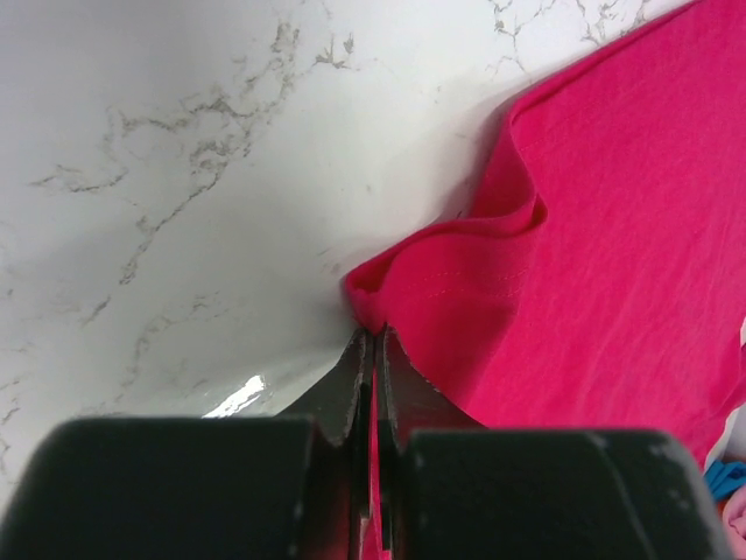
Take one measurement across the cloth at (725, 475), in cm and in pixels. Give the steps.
Real span ~ 5.7 cm
Endpoints: (725, 463), (725, 497)
Span in the image = 497 - 463 = 34 px
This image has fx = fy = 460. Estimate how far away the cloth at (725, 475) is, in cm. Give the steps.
Distance = focal length * real span / span in the image = 460 * 5.7 / 34 = 77.1 cm
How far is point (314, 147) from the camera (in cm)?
12.0
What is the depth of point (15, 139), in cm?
8.3
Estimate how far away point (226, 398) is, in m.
0.131
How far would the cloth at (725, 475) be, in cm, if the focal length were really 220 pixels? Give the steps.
Distance = focal length * real span / span in the image = 220 * 5.7 / 34 = 36.9 cm
